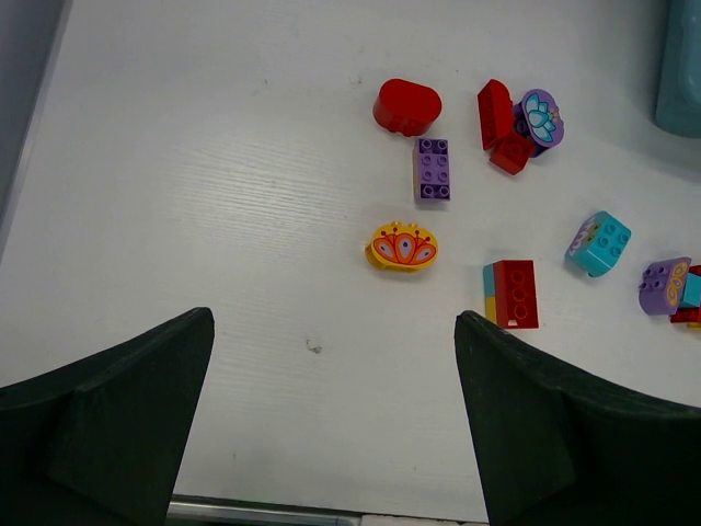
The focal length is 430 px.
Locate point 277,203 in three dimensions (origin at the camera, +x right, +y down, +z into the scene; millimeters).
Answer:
(-65, -63, 409)

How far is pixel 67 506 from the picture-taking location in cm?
7.6

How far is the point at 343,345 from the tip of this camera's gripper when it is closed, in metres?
0.257

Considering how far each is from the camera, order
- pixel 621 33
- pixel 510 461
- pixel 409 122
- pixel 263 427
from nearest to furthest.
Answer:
pixel 510 461 < pixel 263 427 < pixel 409 122 < pixel 621 33

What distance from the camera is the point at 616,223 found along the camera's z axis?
1.376ft

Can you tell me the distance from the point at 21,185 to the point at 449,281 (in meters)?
0.407

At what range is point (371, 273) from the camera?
41.3 centimetres

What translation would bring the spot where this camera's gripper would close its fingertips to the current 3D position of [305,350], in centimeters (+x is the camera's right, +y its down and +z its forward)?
(-3.2, 5.7, 24.6)

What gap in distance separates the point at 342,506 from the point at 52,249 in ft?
1.136

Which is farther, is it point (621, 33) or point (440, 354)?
point (621, 33)

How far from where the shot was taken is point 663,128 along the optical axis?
1.571ft

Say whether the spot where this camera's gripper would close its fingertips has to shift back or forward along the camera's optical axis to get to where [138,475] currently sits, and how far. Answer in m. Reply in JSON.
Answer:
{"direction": "back", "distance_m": 0.052}

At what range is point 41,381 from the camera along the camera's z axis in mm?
84

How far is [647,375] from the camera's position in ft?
1.447

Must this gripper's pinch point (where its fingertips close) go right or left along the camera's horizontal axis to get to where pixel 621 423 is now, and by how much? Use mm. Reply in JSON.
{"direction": "right", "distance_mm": 43}

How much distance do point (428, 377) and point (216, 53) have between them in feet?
1.245

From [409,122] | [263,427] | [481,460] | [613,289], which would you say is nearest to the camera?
[481,460]

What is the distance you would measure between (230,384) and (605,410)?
14.08 inches

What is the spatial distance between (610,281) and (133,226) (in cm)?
48.1

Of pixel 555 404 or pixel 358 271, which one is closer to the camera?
pixel 555 404

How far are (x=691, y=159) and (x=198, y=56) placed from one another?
0.551 meters

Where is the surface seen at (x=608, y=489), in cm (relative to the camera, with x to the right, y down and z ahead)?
(3.9, 3.3, 6.3)

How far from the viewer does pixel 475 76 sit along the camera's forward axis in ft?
1.506

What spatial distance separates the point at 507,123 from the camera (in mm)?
420

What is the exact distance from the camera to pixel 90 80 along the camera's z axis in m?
0.400

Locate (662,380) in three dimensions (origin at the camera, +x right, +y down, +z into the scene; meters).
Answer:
(0.331, 0.116, 0.442)

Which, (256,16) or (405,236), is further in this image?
(256,16)
